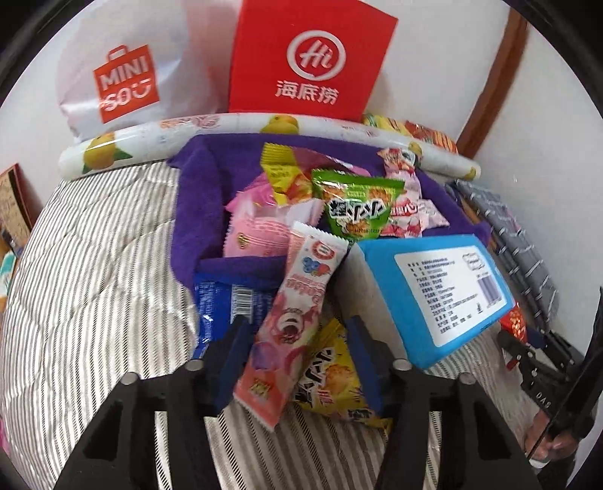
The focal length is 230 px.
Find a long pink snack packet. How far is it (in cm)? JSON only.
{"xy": [264, 386], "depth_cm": 10.7}
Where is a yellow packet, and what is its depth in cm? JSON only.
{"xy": [329, 388], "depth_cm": 10.5}
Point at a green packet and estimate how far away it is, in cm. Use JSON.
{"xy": [358, 203], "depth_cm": 17.4}
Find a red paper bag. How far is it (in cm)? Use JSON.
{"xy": [329, 78], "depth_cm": 26.6}
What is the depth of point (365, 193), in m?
0.17
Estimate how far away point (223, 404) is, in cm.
6.7
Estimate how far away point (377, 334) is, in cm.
12.5
